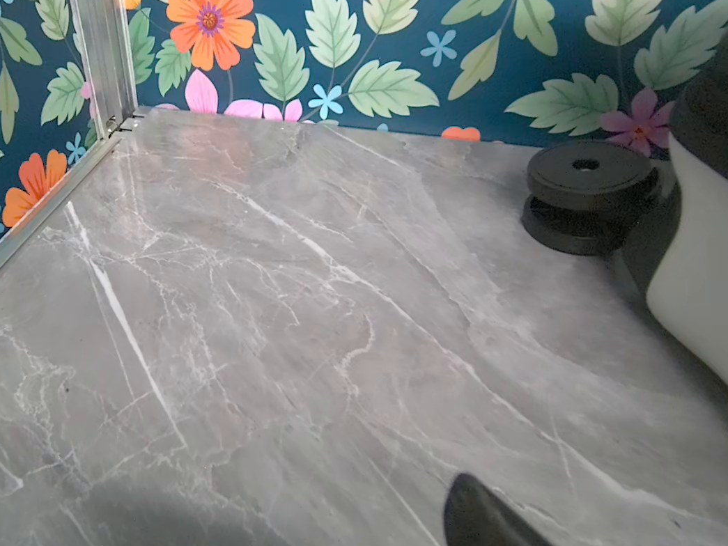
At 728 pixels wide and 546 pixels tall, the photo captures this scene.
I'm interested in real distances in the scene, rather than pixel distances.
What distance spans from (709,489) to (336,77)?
355 mm

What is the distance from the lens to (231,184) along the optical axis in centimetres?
35.6

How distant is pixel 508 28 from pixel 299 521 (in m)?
0.380

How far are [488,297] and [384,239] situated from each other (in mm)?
69

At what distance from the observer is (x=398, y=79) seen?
1.446 feet

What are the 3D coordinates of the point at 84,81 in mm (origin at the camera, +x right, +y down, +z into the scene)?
(-265, -174, 387)

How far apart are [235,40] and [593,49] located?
0.293m

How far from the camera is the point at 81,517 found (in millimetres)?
171

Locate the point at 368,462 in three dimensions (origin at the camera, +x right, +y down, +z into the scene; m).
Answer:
(-0.001, 0.075, 0.216)

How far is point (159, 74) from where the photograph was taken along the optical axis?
0.440 meters

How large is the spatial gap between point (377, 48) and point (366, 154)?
9.4 centimetres

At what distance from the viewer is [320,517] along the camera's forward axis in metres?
0.195

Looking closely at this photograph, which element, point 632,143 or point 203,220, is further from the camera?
point 632,143

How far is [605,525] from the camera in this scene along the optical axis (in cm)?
22.0

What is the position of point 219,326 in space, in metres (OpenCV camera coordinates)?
(-0.080, 0.029, 0.252)

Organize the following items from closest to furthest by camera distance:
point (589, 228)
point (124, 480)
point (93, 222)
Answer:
point (124, 480) < point (93, 222) < point (589, 228)

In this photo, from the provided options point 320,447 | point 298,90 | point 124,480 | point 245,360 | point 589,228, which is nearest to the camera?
point 124,480

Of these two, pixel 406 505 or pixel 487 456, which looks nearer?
pixel 406 505

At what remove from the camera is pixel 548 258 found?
0.338 meters

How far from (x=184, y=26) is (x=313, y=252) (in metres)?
0.273

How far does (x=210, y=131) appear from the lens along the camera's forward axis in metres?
0.415

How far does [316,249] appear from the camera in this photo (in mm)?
312

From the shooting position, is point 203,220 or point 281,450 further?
point 203,220
